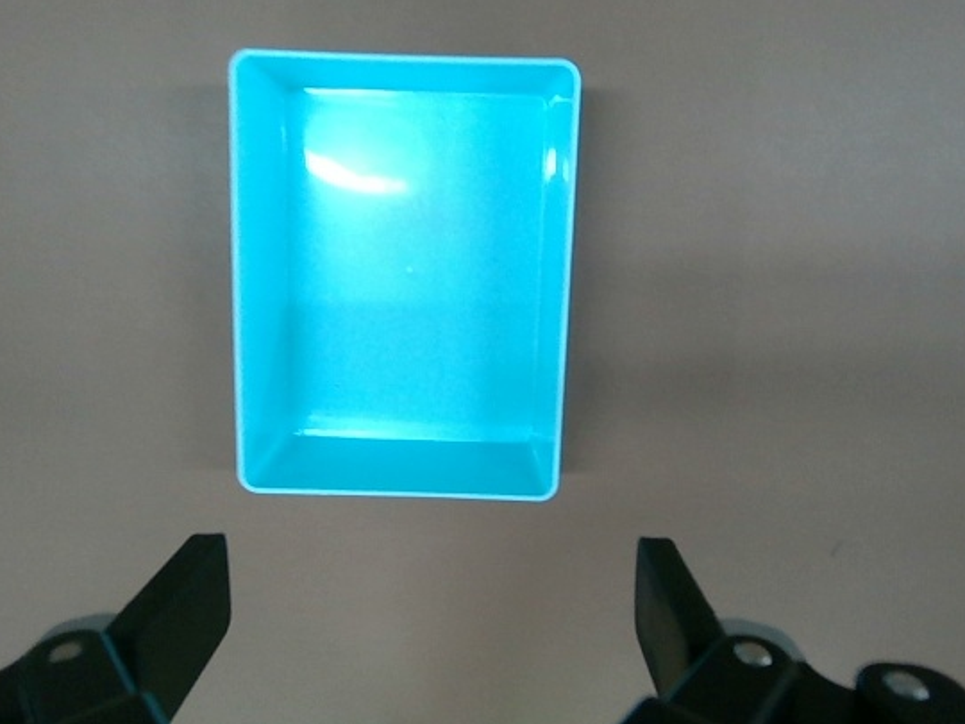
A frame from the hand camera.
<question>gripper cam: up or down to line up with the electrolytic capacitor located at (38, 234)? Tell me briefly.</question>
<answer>The camera can't see the electrolytic capacitor from here.</answer>
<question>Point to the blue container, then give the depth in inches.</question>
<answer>(256, 272), 21 in</answer>
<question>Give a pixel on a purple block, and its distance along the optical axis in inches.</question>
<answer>I can't tell, because I don't see any purple block.</answer>
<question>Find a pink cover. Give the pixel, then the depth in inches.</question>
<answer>This photo doesn't show any pink cover.</answer>
